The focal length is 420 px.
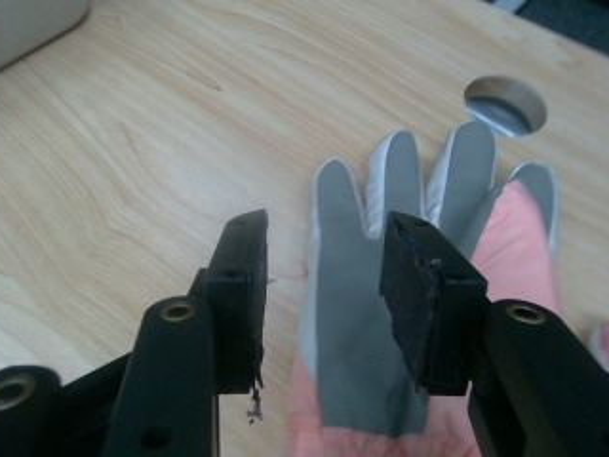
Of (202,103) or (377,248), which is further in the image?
(202,103)

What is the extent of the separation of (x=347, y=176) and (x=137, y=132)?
0.124 metres

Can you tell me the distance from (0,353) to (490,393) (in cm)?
19.3

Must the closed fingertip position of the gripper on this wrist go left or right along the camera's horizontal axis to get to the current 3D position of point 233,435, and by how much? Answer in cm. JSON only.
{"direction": "left", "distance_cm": 3.2}

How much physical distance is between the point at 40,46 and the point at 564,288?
33.6 centimetres

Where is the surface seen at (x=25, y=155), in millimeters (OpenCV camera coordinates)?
(-154, -41, 220)

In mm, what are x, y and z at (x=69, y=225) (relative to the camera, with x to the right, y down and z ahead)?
(-118, -1, 202)

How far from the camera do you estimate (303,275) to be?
197 mm

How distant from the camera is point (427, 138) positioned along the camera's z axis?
0.796ft

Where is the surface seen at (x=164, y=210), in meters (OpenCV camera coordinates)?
(-0.072, -0.009, 0.209)

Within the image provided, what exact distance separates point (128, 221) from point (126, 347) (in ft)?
0.208

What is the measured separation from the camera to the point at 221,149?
9.05 inches

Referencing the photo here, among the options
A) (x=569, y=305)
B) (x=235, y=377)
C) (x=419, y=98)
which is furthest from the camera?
(x=419, y=98)

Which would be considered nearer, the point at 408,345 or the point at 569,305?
the point at 408,345

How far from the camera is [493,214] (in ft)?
0.508

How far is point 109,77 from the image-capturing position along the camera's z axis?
25.1 centimetres

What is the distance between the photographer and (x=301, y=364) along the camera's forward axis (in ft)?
0.504

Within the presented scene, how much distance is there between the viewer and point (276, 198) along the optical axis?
0.710ft

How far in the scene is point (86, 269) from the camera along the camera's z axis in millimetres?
192

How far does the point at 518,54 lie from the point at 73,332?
312mm

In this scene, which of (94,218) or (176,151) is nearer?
(94,218)

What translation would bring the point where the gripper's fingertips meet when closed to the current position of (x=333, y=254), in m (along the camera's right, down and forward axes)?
(0.009, 0.004, 0.059)

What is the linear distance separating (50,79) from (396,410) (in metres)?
0.266

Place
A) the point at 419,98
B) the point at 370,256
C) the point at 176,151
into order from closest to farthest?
the point at 370,256 < the point at 176,151 < the point at 419,98

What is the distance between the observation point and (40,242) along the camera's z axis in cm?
19.6

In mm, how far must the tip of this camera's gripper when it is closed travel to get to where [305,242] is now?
93

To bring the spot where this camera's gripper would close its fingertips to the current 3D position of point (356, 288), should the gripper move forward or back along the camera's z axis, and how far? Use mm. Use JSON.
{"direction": "forward", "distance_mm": 48}
